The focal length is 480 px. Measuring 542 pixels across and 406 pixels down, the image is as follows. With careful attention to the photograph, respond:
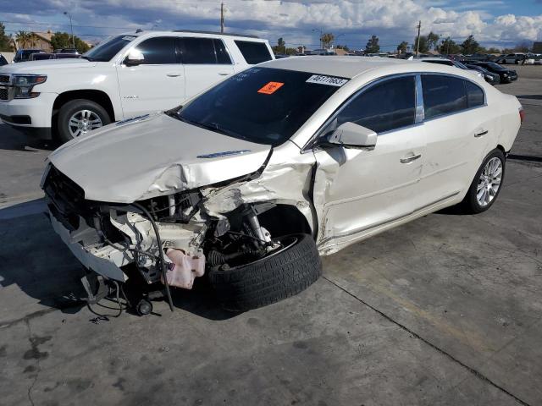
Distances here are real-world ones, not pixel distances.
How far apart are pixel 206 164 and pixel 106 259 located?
2.76 feet

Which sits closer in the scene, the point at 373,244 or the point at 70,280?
the point at 70,280

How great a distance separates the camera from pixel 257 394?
8.77 feet

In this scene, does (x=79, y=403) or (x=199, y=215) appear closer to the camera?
(x=79, y=403)

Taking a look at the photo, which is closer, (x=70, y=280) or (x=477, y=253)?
(x=70, y=280)

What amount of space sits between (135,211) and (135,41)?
6.20m

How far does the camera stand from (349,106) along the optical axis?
3.71 metres

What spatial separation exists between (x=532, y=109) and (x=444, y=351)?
15.7m

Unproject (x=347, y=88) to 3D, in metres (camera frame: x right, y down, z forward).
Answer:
(0.60, -0.89, 3.73)

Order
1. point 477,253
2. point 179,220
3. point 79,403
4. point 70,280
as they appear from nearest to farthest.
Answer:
point 79,403 < point 179,220 < point 70,280 < point 477,253

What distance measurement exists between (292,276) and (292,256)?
130 mm

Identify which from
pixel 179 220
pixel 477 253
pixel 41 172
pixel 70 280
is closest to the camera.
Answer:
pixel 179 220

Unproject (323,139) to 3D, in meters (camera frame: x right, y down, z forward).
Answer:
(0.39, -0.47, 3.50)

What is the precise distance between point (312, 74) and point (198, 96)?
3.99ft

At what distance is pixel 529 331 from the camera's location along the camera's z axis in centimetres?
331

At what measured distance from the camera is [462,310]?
3539mm

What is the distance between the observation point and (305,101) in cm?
374

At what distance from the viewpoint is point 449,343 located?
124 inches

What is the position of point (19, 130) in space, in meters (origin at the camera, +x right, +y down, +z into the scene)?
(-4.04, -1.17, 7.72)

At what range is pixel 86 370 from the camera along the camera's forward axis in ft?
9.30

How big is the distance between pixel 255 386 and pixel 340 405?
487mm

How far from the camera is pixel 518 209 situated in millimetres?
5734

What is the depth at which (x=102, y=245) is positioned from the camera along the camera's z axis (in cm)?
302
